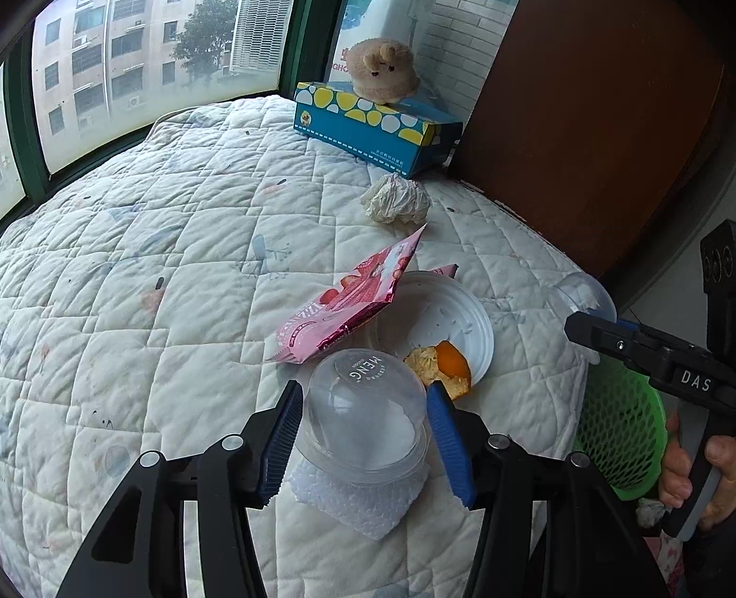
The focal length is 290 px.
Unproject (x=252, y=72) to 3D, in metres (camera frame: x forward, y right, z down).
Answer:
(0.479, -0.257, -0.519)

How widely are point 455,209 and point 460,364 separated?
0.826ft

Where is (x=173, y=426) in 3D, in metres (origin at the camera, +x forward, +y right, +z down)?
(0.138, -0.120, 0.077)

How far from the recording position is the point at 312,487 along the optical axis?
125mm

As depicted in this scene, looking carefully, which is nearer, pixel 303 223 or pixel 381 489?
pixel 381 489

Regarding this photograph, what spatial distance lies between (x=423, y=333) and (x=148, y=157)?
457mm

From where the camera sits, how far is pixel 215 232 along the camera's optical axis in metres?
0.245

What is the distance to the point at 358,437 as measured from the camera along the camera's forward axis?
0.385ft

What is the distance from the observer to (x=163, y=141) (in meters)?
0.343

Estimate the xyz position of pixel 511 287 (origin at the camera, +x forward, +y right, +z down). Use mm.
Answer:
(284, 151, -14)

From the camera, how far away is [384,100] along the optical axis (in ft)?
1.018

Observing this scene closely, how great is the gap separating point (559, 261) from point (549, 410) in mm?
240

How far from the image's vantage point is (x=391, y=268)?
0.183 metres

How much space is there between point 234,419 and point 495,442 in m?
0.147

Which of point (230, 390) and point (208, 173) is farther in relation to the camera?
point (208, 173)

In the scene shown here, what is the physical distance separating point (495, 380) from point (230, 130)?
0.513m

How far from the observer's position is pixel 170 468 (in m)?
0.061

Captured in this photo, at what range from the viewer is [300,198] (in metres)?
0.298

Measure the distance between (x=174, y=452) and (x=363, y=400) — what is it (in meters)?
0.124

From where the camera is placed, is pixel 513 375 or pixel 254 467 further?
pixel 513 375

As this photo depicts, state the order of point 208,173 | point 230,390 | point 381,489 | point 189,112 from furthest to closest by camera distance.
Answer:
point 189,112 > point 208,173 > point 230,390 > point 381,489

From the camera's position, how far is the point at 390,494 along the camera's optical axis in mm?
125

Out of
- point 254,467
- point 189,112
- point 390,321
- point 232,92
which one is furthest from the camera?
point 232,92
